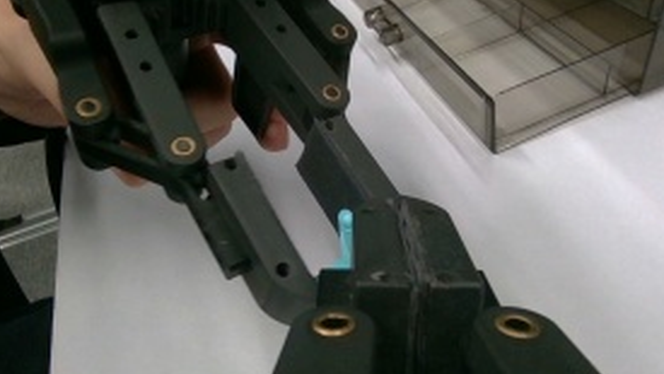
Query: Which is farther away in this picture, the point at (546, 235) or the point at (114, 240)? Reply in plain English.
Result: It's the point at (114, 240).
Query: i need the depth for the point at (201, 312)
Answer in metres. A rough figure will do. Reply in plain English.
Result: Roughly 0.21 metres from the viewpoint.
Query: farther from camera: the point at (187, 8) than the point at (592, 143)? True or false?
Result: False.
